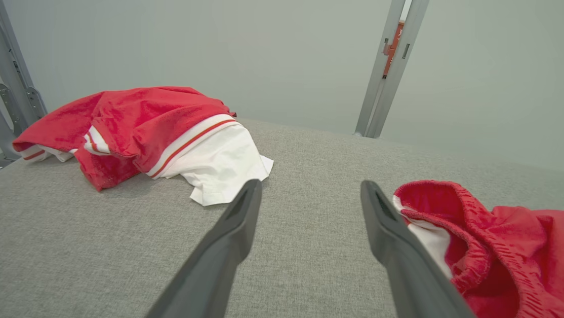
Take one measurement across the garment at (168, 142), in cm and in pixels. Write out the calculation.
Physical span ≈ 25.4 cm
Edges: (33, 124), (260, 155)
Span in the image = sqrt((260 - 33)^2 + (155 - 124)^2) = 229 px
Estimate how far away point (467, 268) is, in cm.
16.8
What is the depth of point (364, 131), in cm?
75.5
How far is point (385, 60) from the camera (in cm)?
64.0
